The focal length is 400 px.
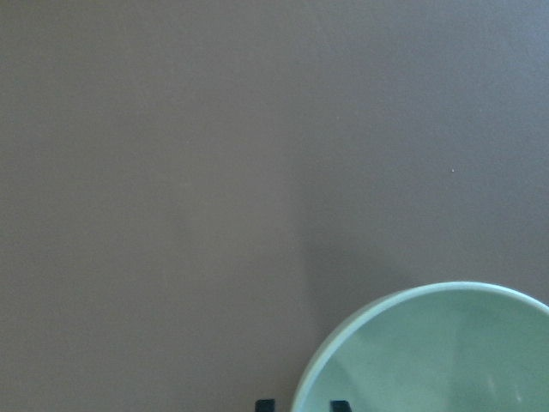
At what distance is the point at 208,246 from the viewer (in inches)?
7.91

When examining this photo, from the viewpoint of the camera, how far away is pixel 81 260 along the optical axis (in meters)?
0.196

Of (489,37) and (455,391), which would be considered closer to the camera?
(455,391)

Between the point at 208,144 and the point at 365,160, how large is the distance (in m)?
0.083

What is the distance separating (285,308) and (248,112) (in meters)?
0.102

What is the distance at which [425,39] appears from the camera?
0.714ft

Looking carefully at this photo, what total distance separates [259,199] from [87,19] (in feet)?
0.422

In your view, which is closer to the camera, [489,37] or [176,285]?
[176,285]

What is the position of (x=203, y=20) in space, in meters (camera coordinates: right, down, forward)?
(-0.037, -0.099, 0.209)

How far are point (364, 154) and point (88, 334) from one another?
16.5cm

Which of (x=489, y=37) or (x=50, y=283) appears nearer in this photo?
(x=50, y=283)

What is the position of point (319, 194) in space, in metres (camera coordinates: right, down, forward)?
(0.023, -0.007, 0.207)

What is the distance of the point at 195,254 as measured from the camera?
20.0 cm

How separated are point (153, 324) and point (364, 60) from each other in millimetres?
175

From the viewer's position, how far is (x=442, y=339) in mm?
194

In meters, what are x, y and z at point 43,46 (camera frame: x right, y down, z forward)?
(-0.118, -0.082, 0.202)

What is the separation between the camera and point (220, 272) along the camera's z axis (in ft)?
0.658

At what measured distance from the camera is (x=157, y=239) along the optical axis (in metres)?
0.199

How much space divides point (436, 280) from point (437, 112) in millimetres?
89

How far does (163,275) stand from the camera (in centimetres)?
19.8

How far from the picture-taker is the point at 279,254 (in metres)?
0.203
